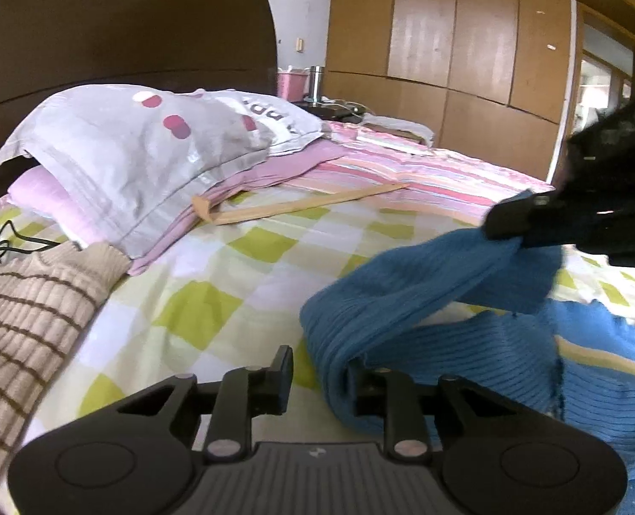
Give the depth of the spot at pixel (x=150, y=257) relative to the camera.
10.0 in.
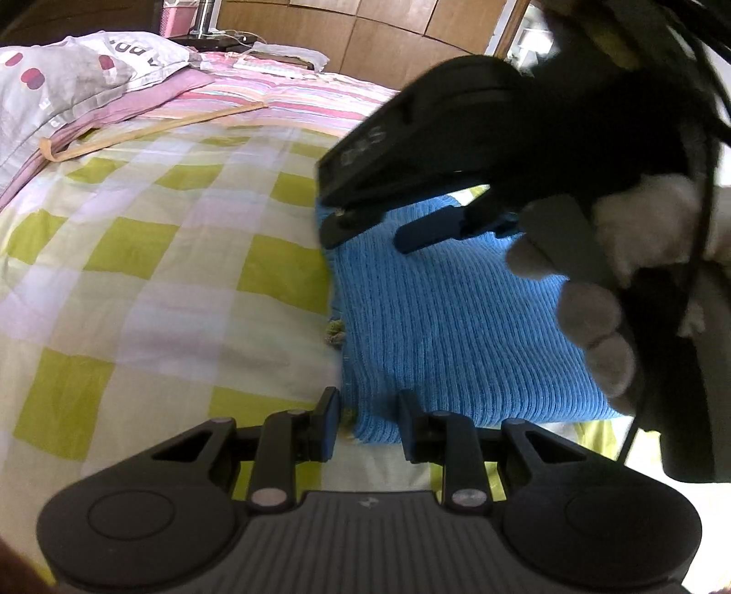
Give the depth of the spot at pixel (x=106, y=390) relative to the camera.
4.9 in.
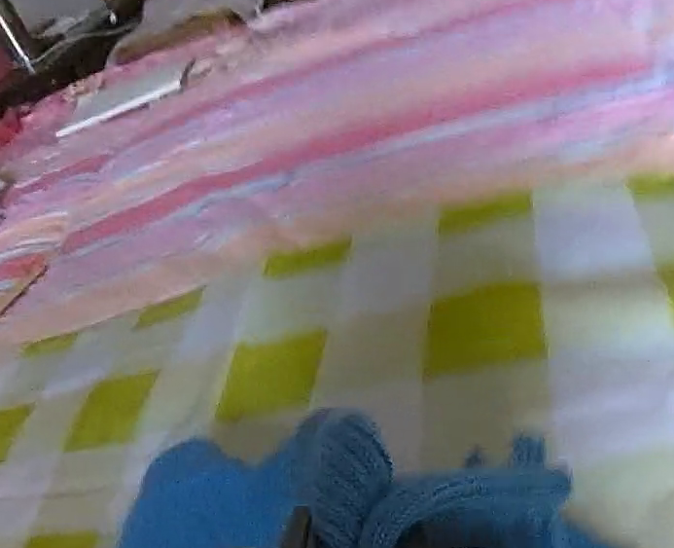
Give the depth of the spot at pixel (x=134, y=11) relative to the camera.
61.0 in.
